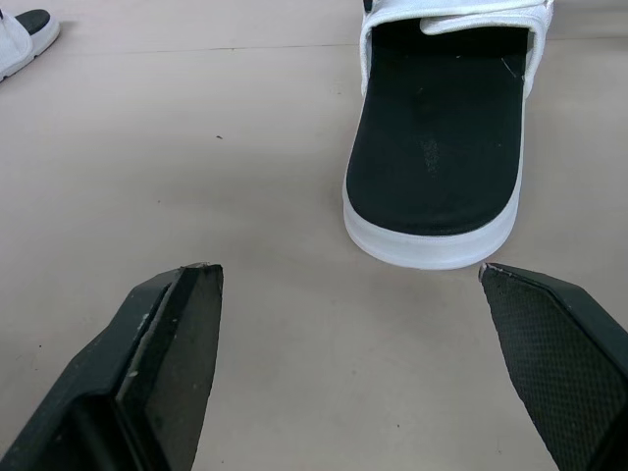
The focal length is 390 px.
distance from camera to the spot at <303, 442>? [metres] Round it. Approximately 0.13 m.
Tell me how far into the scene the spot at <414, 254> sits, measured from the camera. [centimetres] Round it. Approximately 16 cm.
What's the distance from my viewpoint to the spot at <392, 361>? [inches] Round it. Approximately 6 in.
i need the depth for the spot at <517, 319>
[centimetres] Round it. Approximately 8 cm.
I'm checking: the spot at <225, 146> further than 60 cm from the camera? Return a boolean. False
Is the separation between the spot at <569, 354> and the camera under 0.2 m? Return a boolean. True
